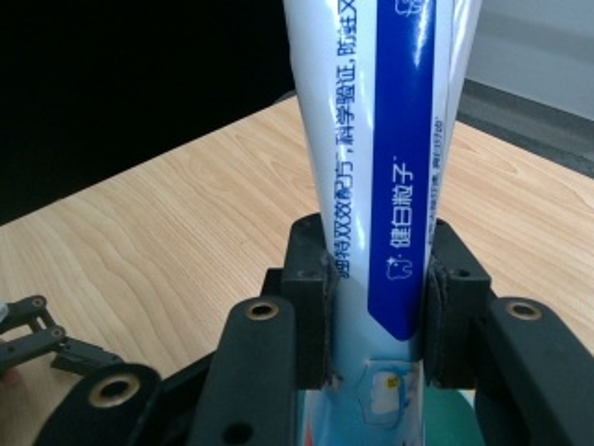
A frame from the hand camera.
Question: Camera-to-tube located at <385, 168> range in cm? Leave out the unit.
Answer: 7.2

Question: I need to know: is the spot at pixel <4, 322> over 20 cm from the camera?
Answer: Yes

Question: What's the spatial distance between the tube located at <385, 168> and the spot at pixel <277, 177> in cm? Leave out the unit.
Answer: 34.5

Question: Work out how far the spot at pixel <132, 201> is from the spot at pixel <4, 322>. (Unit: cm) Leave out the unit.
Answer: 18.4

